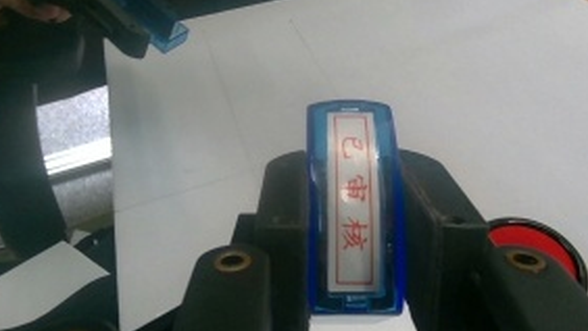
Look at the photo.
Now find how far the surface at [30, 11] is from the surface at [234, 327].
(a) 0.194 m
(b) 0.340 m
b
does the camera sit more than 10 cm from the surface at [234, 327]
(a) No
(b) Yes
a
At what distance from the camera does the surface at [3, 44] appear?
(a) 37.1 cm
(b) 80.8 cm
a
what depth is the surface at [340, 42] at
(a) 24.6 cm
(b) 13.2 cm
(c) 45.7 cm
c
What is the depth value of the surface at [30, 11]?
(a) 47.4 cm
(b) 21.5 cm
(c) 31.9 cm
c
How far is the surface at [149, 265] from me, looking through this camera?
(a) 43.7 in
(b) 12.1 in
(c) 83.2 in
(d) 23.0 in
b
